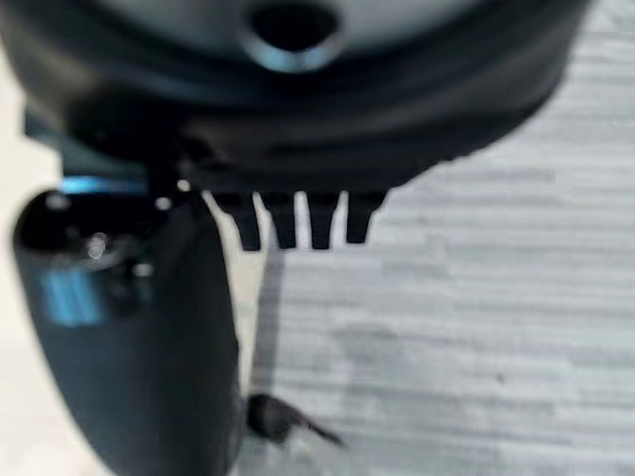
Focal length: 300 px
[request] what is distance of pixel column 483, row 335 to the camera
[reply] About 59.6 centimeters
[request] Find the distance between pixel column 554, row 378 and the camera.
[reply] About 54.7 centimeters
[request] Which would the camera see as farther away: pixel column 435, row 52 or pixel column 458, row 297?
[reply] Pixel column 458, row 297
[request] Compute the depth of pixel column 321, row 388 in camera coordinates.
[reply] About 60.7 centimeters
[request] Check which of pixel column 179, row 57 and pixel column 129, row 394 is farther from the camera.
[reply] Pixel column 129, row 394
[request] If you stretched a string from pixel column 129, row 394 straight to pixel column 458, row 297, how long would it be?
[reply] About 66.5 centimeters
